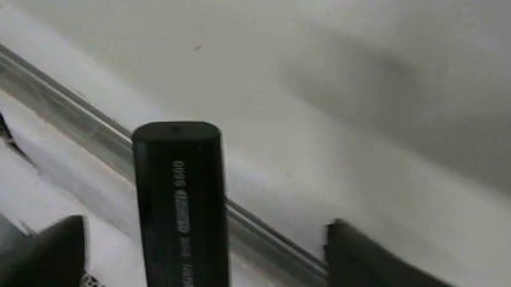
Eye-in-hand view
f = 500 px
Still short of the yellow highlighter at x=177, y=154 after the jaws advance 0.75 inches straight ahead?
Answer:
no
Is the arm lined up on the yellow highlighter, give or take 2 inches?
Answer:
yes
